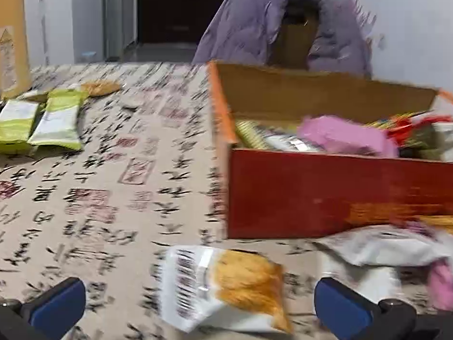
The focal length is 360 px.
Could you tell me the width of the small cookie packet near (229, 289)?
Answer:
66 millimeters.
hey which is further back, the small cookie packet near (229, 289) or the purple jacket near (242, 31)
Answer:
The purple jacket.
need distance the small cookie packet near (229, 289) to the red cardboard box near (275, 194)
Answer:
72 millimeters.
